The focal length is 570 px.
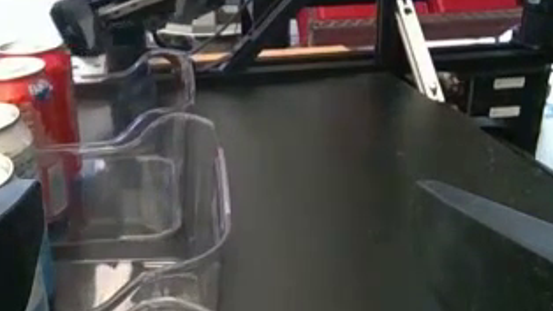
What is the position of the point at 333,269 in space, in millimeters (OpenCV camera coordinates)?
(36, 76, 402)

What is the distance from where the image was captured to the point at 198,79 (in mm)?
771

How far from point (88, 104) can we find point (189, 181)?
0.29 meters

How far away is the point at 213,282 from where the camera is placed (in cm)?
36.4

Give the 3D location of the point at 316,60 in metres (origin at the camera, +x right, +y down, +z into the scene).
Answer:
(0.054, -0.137, 0.829)

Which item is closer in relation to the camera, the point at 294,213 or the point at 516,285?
the point at 516,285

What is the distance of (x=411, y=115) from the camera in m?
0.67

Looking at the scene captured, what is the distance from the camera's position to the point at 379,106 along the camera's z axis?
68.8 cm

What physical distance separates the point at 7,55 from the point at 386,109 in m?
0.42

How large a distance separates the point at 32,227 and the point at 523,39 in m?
0.90

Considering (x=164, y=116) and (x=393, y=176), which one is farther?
(x=393, y=176)

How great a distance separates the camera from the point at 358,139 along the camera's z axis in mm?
601

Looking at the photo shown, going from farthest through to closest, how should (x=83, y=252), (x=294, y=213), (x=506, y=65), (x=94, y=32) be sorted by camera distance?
(x=506, y=65)
(x=94, y=32)
(x=294, y=213)
(x=83, y=252)

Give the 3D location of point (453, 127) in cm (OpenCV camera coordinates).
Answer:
(18.2, -3.1, 63.4)

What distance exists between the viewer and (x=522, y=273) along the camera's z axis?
87mm

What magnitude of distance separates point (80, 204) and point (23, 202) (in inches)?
14.37

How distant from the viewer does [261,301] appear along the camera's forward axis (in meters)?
0.37

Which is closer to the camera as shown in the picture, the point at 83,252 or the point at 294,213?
the point at 83,252

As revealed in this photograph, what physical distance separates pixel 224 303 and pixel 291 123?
30.5 cm

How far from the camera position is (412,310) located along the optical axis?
0.37 meters

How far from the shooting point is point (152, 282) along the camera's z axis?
0.36 m

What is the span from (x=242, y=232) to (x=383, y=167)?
16.8 centimetres

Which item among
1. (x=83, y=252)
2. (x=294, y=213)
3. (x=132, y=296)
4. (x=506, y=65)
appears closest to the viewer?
(x=132, y=296)
